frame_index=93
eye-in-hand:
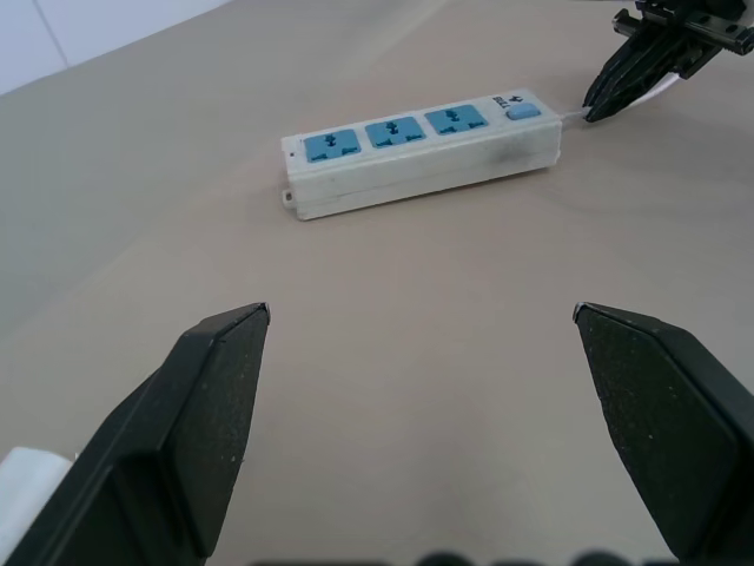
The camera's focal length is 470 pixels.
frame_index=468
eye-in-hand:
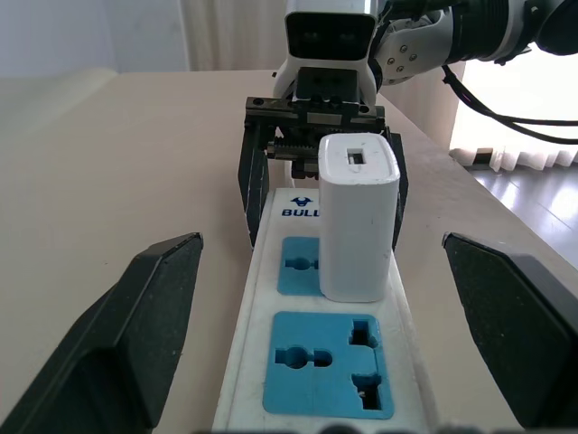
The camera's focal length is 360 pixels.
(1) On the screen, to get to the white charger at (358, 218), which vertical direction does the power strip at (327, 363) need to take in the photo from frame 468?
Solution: Up
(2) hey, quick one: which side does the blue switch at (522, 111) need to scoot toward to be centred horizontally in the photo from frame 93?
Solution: Left
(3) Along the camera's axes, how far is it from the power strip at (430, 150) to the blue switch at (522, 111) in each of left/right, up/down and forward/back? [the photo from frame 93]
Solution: Right by 61 mm, up by 29 mm, forward by 11 mm
